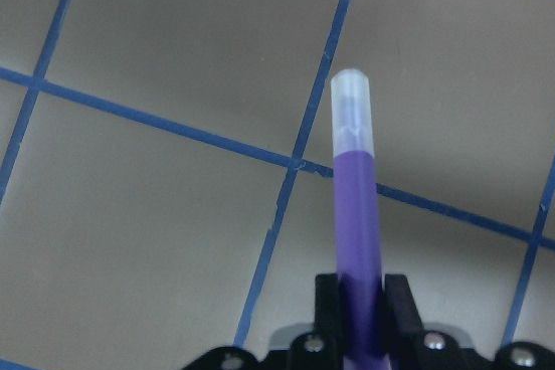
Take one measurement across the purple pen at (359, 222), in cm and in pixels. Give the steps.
True size ≈ 1.5 cm
Edges: (335, 225), (379, 221)
Size in the image = sqrt((379 - 335)^2 + (225 - 221)^2) = 44 px
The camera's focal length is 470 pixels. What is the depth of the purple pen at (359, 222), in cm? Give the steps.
Depth = focal length * true size / size in the image = 470 * 1.5 / 44 = 16.0 cm
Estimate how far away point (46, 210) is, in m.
0.409
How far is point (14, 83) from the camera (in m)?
0.411
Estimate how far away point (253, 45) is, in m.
0.428
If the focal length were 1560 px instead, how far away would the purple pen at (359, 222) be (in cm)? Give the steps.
Depth = focal length * true size / size in the image = 1560 * 1.5 / 44 = 53.2 cm
